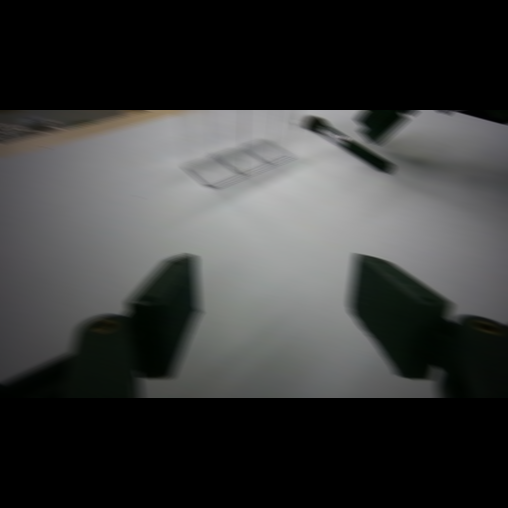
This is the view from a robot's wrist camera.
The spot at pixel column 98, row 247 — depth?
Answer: 21.7 centimetres
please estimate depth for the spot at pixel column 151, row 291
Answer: 7.4 centimetres
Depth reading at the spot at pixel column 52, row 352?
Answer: 15.8 centimetres
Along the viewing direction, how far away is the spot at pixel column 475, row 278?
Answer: 21.7 centimetres
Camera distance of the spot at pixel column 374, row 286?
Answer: 8.8 centimetres
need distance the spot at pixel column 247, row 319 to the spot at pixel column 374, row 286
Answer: 10.9 centimetres
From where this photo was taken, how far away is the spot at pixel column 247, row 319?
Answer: 18.1 centimetres
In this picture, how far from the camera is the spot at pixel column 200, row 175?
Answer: 28.1 centimetres
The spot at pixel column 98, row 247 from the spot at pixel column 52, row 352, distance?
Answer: 8.9 centimetres
